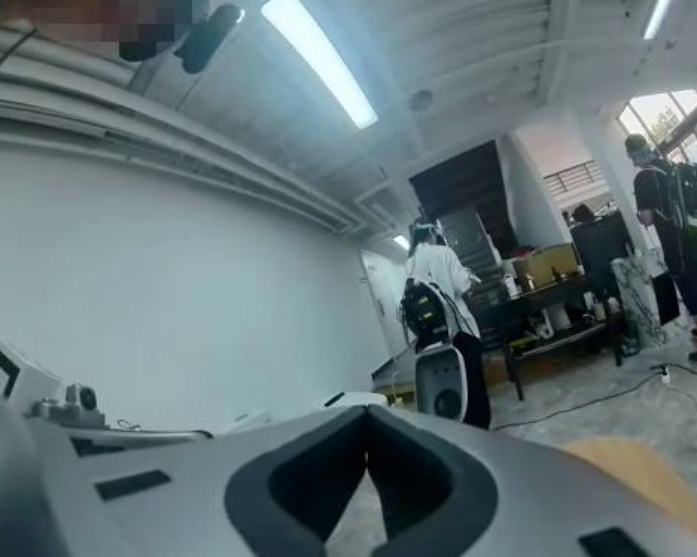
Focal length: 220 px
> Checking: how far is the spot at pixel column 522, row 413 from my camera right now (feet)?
around 4.0 feet
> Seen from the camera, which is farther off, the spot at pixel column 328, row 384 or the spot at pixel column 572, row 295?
the spot at pixel column 328, row 384
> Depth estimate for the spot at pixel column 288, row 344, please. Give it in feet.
around 6.2 feet
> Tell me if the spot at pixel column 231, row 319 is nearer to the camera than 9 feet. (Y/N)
Y
